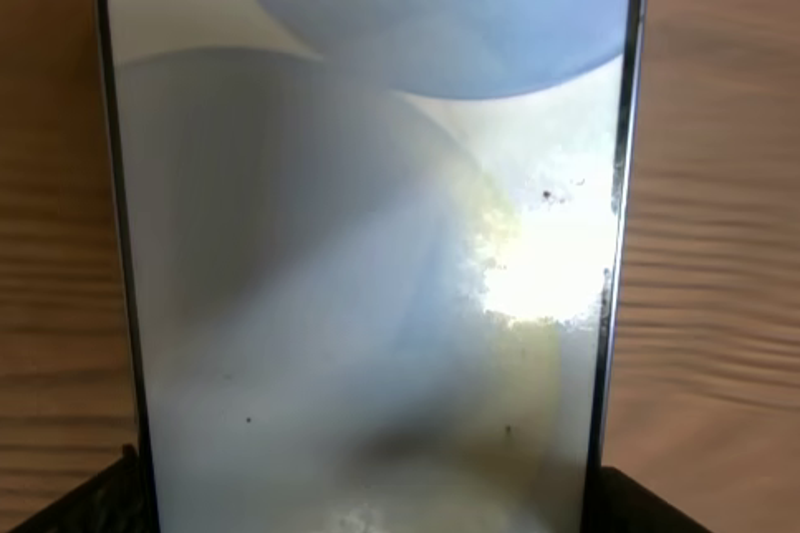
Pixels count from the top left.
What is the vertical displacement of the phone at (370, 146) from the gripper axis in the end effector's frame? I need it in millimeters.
up by 58 mm
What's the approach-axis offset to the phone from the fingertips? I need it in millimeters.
about 7 mm
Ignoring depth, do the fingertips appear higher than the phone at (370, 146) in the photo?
no
